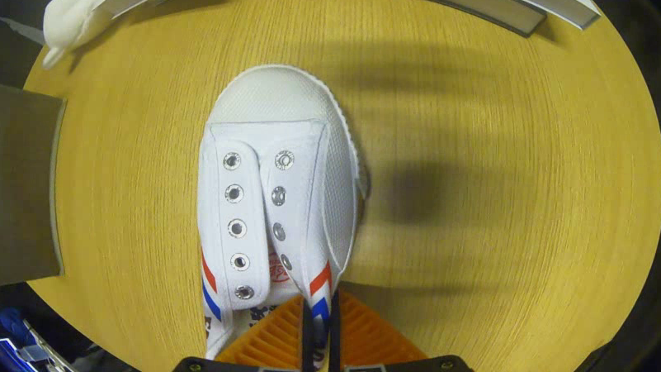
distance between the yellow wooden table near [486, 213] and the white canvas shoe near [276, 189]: 122 mm
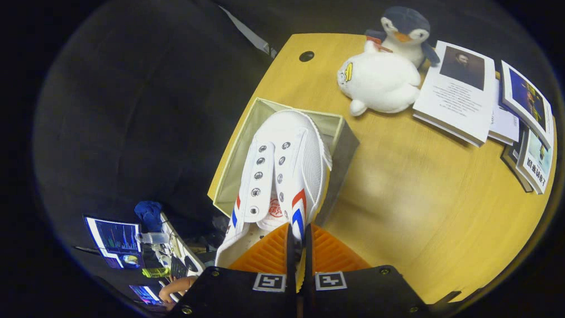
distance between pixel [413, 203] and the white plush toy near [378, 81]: 292 mm
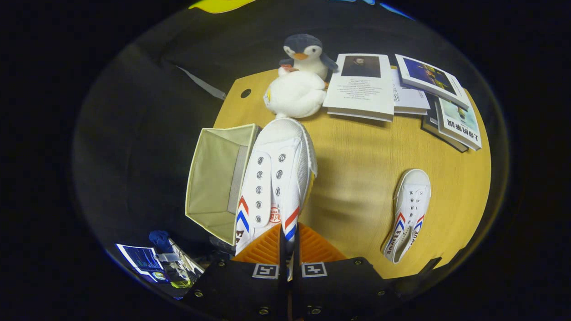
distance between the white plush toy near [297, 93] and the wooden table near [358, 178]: 274 mm
